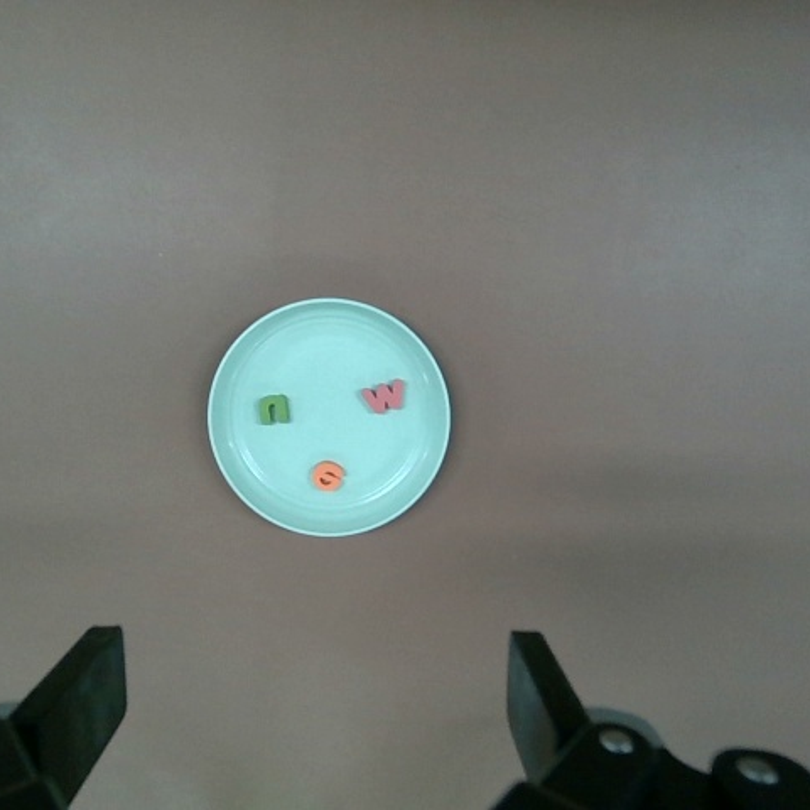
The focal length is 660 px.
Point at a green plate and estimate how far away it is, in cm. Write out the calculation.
Pixel: (328, 346)
Endpoints: (208, 418), (451, 418)
Span in the image = 451 - 208 = 243 px
Physical span ≈ 20.0 cm
Depth = focal length * physical span / span in the image = 660 * 20.0 / 243 = 54.3 cm
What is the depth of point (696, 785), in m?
0.100
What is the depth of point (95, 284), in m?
0.543
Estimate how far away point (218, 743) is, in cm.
60.7
